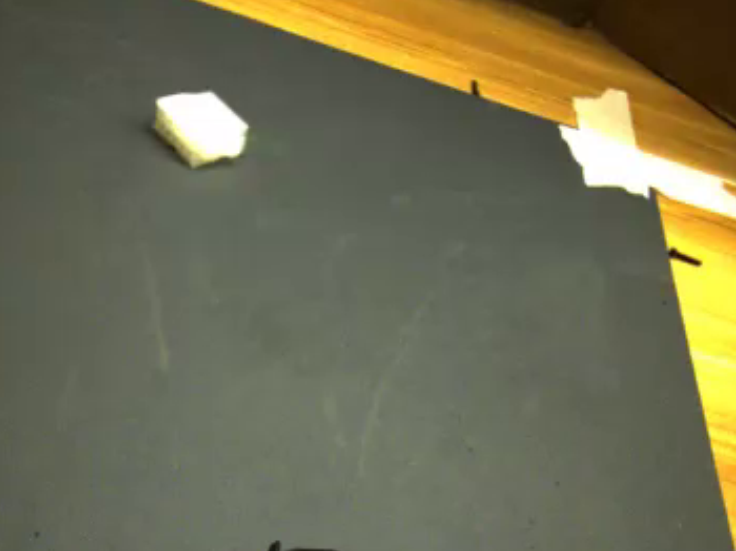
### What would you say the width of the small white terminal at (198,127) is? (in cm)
2.8cm.

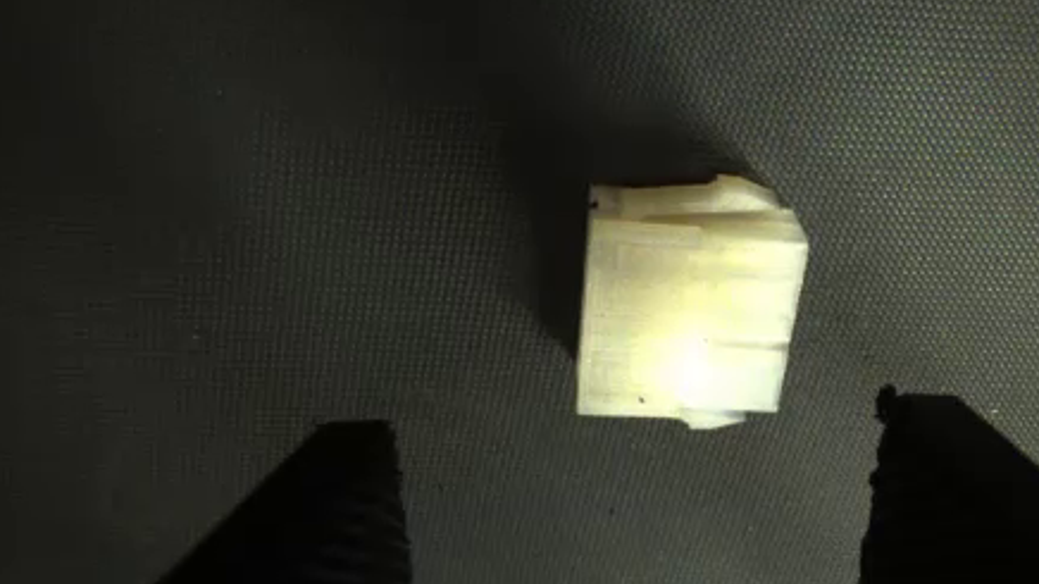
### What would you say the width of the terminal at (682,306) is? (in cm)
2.4cm.

